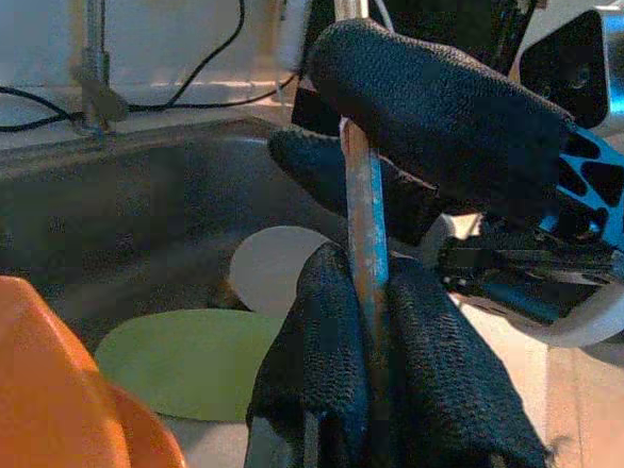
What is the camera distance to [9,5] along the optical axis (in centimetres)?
40.5

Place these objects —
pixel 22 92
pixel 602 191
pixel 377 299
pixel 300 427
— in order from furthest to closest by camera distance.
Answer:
pixel 22 92 → pixel 602 191 → pixel 377 299 → pixel 300 427

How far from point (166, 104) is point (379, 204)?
580 millimetres

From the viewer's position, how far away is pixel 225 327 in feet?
1.563

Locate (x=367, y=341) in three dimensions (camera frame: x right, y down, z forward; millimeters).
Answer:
(10, 19, 77)

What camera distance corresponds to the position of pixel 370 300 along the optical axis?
0.266 ft

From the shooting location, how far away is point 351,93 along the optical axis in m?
0.092

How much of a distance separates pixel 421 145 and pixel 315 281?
1.48 inches

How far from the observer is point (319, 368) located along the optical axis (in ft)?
0.201

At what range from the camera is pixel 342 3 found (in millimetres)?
114

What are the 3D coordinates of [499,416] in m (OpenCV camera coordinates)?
(0.024, 0.024, 0.055)

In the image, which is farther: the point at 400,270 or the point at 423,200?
the point at 423,200

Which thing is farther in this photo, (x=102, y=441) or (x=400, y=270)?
(x=102, y=441)

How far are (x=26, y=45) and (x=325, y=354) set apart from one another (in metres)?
0.512

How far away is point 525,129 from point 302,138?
0.071 meters

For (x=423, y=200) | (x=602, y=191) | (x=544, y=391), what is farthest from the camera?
(x=544, y=391)

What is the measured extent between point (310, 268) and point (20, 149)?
0.435 meters

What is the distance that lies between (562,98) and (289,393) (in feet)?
0.432

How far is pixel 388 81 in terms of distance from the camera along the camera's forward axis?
0.091 meters

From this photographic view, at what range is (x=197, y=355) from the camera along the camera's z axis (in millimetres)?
432

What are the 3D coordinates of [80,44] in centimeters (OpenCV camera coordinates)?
(-25.4, -20.8, 47.2)

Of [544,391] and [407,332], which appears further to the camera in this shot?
[544,391]

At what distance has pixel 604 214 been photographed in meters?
0.110
